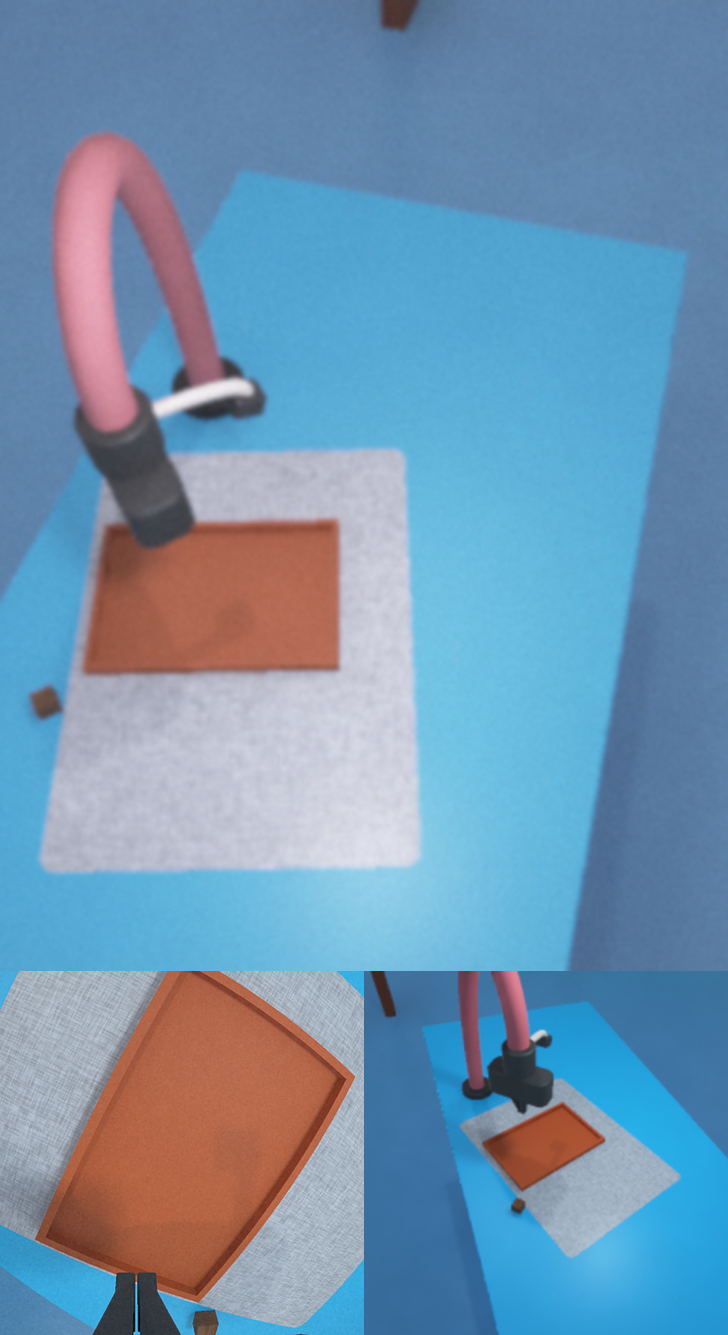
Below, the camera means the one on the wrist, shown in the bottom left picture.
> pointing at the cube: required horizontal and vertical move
75 mm to the right, 165 mm down.
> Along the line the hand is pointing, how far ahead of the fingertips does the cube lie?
93 mm.
